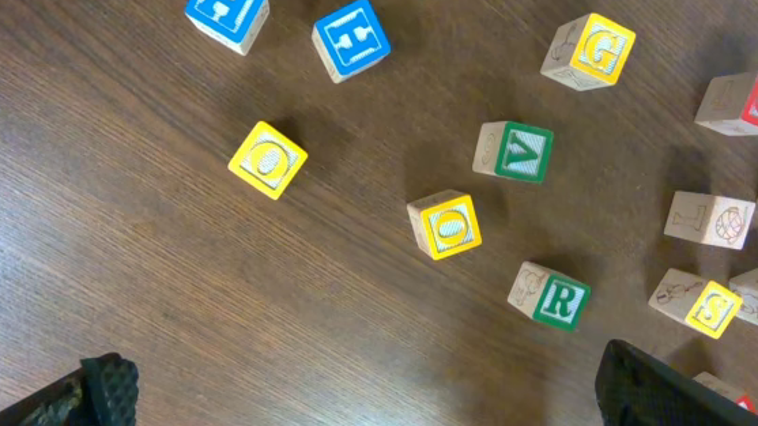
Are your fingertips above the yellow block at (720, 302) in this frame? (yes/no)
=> No.
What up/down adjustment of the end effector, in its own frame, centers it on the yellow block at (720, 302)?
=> Down by 98 millimetres.
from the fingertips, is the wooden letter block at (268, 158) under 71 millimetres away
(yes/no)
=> No.
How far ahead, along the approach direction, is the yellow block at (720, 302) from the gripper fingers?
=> 158 millimetres.
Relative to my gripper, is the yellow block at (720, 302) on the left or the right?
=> Right.
